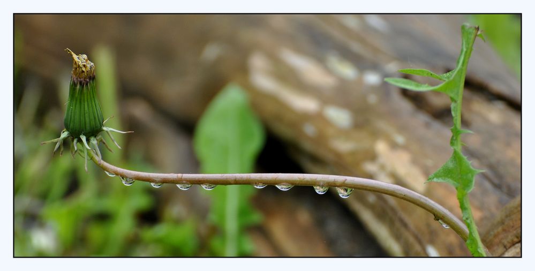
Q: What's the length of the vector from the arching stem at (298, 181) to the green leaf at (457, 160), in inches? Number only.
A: 1.8
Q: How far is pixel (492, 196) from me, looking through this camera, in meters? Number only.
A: 0.246
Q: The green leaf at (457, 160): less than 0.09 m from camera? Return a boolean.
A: false
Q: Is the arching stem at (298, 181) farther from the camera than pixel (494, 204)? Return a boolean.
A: false
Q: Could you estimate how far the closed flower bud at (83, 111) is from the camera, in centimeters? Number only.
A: 16.2
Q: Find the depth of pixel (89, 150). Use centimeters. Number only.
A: 16.3
